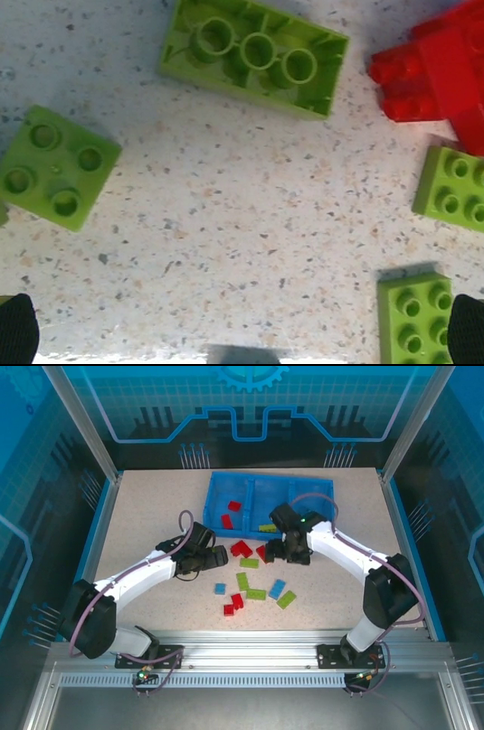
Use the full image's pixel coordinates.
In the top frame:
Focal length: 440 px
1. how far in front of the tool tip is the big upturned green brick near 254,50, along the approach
9.3cm
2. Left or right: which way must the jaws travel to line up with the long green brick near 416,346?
right
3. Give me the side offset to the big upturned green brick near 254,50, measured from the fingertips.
right 0.3cm
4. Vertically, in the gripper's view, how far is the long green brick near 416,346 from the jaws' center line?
down 8.4cm
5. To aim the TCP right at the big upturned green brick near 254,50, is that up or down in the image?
up
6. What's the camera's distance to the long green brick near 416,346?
18.7cm
